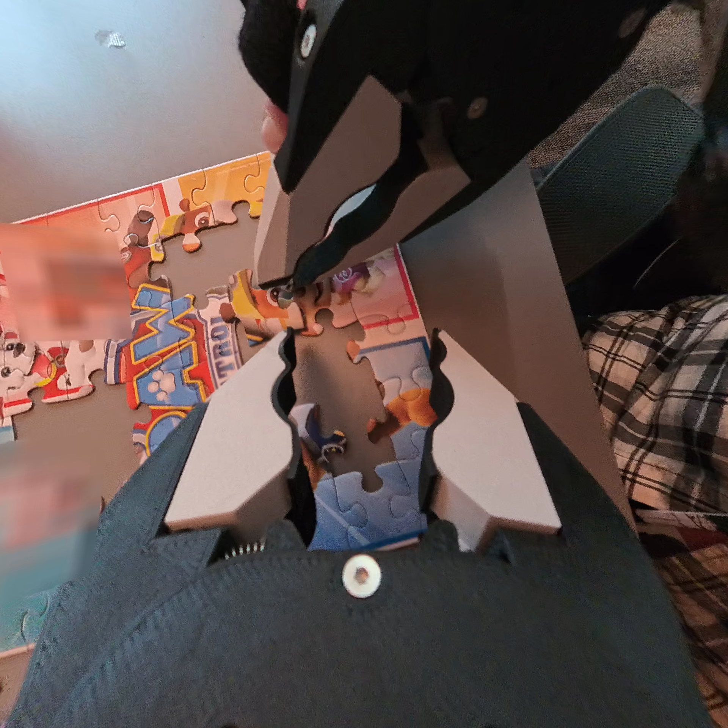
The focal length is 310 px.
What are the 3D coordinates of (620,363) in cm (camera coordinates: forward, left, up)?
(27.6, -23.2, 0.1)

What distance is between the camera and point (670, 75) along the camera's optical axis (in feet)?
3.178

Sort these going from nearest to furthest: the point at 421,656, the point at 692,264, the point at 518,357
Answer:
1. the point at 421,656
2. the point at 518,357
3. the point at 692,264

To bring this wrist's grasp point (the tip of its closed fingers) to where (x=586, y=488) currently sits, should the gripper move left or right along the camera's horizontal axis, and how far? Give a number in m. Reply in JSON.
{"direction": "right", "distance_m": 0.048}

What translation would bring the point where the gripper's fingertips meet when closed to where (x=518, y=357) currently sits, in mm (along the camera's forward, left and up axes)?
(9, -82, -12)

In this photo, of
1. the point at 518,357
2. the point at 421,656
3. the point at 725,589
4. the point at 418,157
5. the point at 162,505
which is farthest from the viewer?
the point at 725,589

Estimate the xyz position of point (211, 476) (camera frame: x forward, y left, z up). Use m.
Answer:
(0.069, 0.035, -0.025)

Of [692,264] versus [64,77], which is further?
[692,264]

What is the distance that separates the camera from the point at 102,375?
17.1 cm

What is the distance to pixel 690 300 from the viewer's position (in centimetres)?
29.1

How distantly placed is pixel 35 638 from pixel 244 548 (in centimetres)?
18.7

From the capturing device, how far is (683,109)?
27.3 cm

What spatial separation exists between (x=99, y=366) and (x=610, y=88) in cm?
151.1

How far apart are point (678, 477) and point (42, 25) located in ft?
1.749

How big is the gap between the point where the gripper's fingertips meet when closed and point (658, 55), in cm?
159.2

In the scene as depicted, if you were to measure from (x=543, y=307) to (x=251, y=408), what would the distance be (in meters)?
0.156

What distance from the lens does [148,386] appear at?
6.60 inches

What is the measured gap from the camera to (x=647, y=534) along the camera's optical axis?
225 mm

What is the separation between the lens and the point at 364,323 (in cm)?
16.8

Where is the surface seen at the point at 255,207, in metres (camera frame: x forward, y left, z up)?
(0.181, 0.064, 0.092)

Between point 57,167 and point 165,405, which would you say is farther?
point 57,167

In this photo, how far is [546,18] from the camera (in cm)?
7.4

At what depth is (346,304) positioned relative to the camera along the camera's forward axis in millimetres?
170

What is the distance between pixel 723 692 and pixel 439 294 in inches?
13.26

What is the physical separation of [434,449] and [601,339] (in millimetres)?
312

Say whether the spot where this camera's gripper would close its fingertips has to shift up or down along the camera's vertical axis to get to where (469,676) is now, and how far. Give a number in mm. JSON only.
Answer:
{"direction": "down", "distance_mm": 56}

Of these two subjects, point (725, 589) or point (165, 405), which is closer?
point (165, 405)
